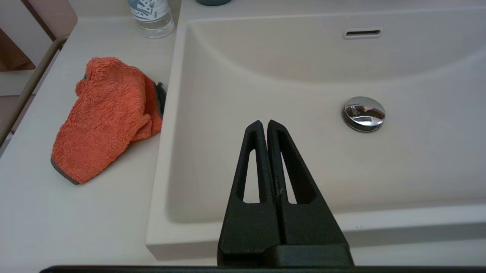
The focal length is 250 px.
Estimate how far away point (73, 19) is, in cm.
50.9
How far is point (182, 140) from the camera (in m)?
0.284
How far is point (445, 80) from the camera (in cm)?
44.1
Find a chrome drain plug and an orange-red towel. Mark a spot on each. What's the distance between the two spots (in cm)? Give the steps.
Chrome drain plug: at (363, 113), depth ≈ 41.8 cm
Orange-red towel: at (104, 115), depth ≈ 29.4 cm
Offset across the image ≈ 37.0 cm
Depth offset = 41.8 − 29.4 = 12.4 cm
Total distance = √(offset across the image² + depth offset²) = √(37.0² + 12.4²) = 39.0 cm
